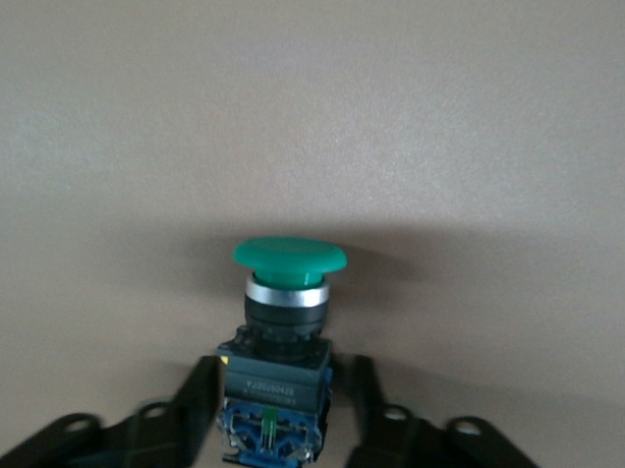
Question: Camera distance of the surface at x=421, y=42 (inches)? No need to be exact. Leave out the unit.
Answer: 6

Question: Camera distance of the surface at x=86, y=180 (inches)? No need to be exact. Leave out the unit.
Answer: 7

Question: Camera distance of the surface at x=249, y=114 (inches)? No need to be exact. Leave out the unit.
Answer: 6

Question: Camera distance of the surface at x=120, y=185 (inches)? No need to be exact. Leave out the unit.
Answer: 7

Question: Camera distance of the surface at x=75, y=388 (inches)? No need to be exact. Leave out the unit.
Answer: 7

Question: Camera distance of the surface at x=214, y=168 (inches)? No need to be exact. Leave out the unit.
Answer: 6

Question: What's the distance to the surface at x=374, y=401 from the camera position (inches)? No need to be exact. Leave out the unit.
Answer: 5

